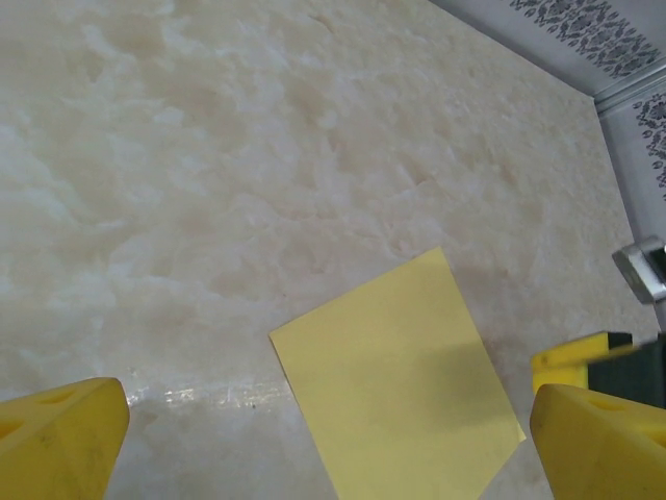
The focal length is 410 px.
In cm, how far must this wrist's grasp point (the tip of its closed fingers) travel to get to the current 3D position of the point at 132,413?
16.5

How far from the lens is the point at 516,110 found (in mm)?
552

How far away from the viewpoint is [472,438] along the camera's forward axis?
343mm

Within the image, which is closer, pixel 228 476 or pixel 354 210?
pixel 228 476

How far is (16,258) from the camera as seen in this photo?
0.669ft

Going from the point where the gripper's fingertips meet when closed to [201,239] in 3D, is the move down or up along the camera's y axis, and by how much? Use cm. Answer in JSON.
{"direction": "up", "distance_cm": 4.3}

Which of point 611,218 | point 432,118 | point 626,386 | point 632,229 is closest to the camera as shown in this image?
point 626,386

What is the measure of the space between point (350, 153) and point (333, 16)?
0.148 meters

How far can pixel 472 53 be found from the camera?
20.73 inches

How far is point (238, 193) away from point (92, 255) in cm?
10.1

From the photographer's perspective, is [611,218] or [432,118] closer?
[432,118]

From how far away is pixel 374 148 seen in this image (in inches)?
14.67

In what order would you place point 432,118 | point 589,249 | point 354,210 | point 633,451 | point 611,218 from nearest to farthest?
point 633,451 < point 354,210 < point 432,118 < point 589,249 < point 611,218

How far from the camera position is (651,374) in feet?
0.688

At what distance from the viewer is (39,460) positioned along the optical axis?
0.068m

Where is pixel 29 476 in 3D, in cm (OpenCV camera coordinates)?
(-4.8, 3.6, 6.6)

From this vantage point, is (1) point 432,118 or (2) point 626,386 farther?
(1) point 432,118

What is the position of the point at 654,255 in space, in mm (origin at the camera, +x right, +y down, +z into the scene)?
(211, 1, 260)

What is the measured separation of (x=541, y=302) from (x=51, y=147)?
1.550ft

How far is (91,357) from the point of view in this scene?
210 mm

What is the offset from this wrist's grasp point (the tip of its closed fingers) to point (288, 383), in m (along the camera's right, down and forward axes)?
(-0.025, 0.050, 0.172)

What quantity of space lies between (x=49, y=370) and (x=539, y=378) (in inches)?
10.68

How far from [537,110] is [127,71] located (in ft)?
1.807

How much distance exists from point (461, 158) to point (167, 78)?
1.008 feet

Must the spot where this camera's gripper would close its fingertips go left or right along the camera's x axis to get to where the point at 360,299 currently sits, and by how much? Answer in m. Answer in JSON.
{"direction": "right", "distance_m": 0.026}

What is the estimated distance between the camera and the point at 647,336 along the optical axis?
0.591 m

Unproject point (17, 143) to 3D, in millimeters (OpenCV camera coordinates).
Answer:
(-166, -59, 217)
